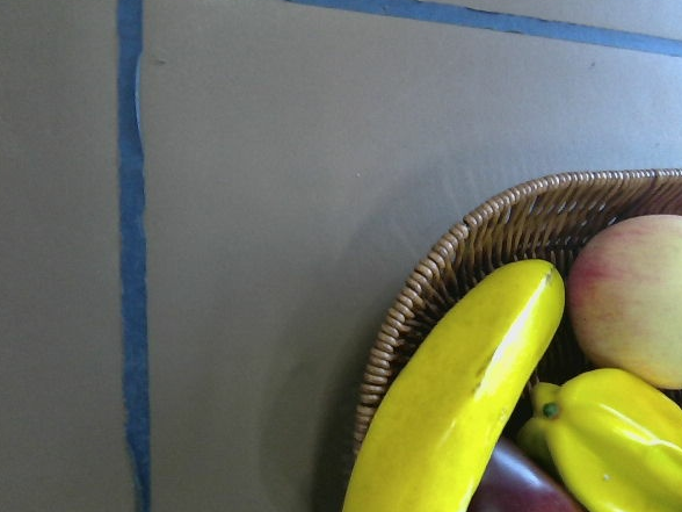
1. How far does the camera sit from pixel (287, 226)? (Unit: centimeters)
24.1 centimetres.
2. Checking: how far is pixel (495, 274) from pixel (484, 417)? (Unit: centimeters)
7.1 centimetres.
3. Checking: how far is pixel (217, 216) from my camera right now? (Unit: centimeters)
23.1 centimetres.
